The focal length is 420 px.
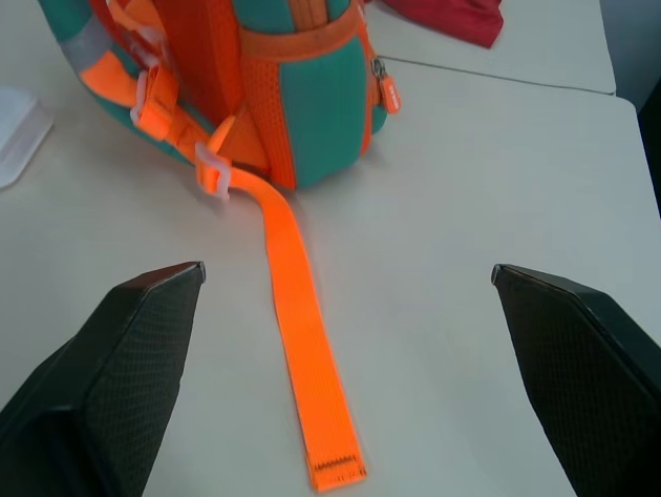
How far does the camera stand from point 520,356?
0.090 m

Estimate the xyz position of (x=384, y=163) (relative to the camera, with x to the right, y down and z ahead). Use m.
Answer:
(0.036, -0.057, 0.277)

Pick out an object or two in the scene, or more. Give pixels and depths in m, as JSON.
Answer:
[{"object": "backpack", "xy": [299, 91], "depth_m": 0.198}]

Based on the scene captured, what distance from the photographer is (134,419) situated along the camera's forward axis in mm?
66

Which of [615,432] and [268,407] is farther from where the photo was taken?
[268,407]

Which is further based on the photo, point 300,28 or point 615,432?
point 300,28

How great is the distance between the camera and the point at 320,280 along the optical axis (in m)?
0.224

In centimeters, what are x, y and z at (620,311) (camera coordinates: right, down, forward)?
(4.9, 1.1, 7.0)

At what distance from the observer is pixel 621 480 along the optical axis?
61mm

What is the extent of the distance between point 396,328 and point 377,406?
0.039 m

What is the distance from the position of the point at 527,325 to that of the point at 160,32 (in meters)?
0.228

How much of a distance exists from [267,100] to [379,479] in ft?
0.592

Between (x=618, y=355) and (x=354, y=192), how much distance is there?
0.207 metres

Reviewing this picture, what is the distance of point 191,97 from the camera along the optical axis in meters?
0.233

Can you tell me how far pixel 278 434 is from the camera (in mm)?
183

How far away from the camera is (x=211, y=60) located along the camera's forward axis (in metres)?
0.197

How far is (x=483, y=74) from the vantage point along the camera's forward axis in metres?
0.351
